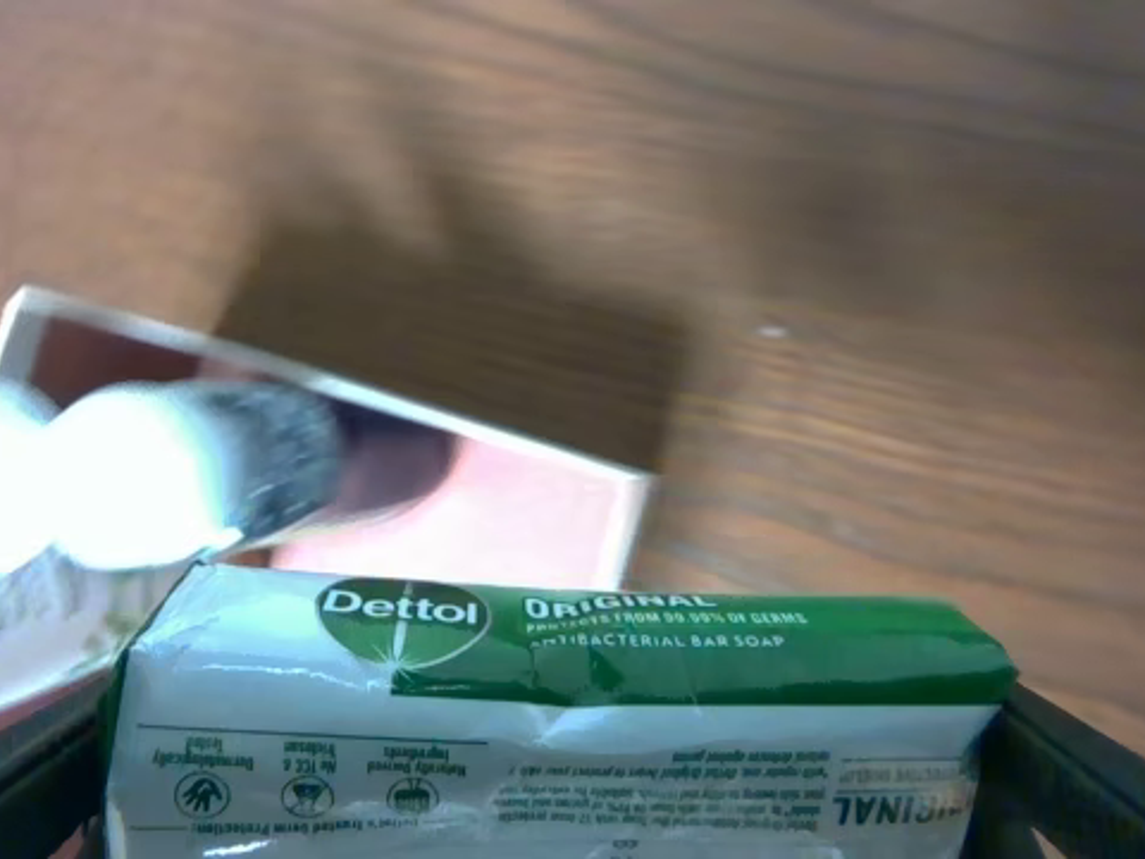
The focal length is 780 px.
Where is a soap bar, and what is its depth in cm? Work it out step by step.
Pixel: (356, 717)
Opposite edges: (110, 712), (993, 712)
Apparent size = 993 − 110 = 883 px
Real size ≈ 8.3 cm
Depth = focal length × real size / apparent size = 780 × 8.3 / 883 = 7.3 cm
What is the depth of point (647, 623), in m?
0.077
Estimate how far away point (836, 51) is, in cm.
27.6
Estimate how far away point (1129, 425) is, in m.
0.253
